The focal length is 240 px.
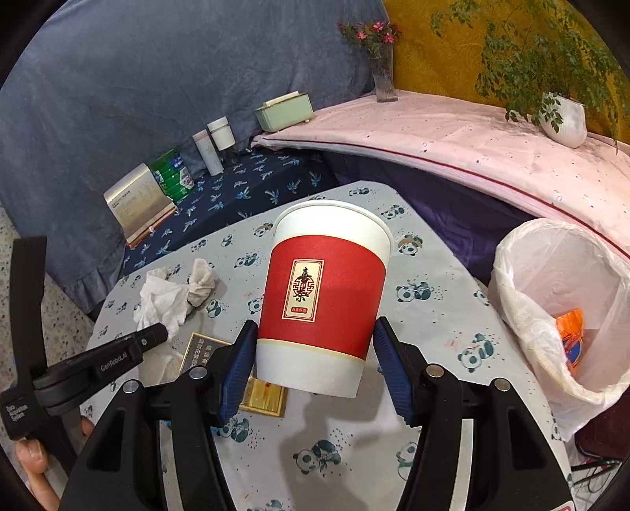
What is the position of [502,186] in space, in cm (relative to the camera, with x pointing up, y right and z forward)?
(11.6, 27.8, 27.4)

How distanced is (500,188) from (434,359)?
0.282 metres

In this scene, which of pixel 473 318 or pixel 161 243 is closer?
pixel 473 318

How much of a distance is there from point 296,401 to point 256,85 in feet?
3.402

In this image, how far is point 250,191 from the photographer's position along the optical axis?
0.637m

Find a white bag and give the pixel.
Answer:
(563,298)

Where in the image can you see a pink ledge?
(452,133)

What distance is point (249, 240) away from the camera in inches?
14.93

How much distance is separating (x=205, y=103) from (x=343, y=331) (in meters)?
0.982

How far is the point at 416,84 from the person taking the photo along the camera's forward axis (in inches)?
32.85

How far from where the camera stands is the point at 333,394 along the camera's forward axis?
90 mm

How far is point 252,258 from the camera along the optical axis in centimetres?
34.1

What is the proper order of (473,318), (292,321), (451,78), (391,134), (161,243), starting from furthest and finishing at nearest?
(451,78) → (161,243) → (391,134) → (473,318) → (292,321)

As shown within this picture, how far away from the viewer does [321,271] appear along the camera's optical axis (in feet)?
0.336

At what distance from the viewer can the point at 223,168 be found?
879 millimetres

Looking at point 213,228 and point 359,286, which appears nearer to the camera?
point 359,286

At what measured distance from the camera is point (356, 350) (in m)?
0.099

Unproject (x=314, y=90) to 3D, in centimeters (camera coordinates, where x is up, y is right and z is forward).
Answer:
(77.2, -1.0, 88.8)

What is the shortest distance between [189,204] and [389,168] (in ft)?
2.064

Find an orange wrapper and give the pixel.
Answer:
[570,337]
